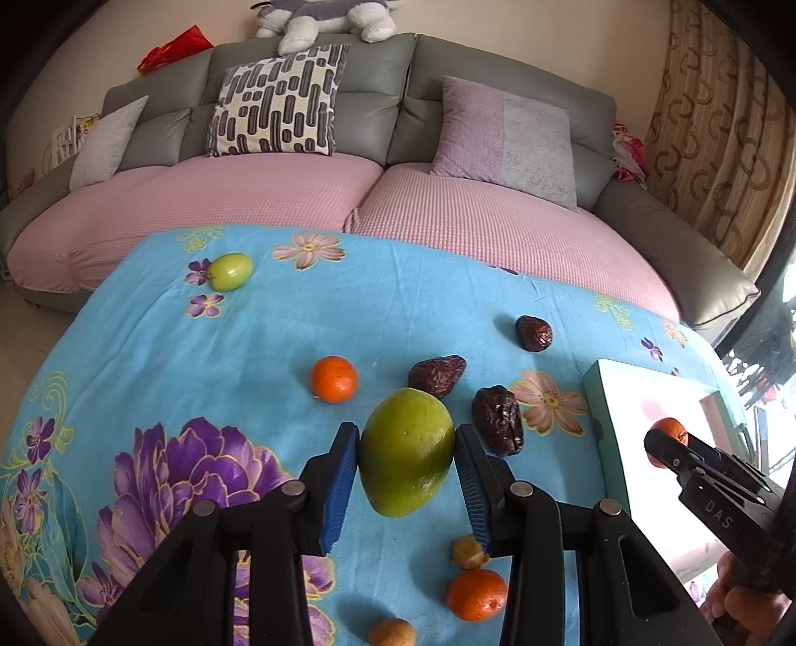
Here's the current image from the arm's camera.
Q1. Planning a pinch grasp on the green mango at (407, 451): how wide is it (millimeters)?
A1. Looks like 36 millimeters.

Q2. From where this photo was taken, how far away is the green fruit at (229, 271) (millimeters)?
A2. Maybe 266 millimeters.

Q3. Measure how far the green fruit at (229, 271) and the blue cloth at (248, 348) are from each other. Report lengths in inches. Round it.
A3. Straight line: 4 inches.

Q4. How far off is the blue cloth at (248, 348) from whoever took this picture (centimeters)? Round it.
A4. I'd say 24 centimeters.

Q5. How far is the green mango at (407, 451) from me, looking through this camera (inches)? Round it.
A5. The green mango at (407, 451) sits about 4 inches away.

